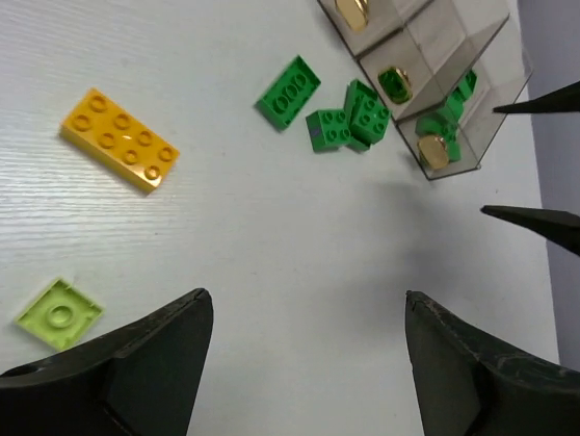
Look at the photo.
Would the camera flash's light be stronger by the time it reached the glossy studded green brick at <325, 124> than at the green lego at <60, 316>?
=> No.
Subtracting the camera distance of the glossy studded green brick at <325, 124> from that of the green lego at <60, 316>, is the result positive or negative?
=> Negative.
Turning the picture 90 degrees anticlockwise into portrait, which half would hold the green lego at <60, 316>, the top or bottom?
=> Bottom.
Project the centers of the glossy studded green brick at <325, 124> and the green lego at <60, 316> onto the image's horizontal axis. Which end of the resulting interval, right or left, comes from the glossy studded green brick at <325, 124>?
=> Right.
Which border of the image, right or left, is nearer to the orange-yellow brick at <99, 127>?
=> Left.
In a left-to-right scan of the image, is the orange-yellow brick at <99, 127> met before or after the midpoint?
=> Before.
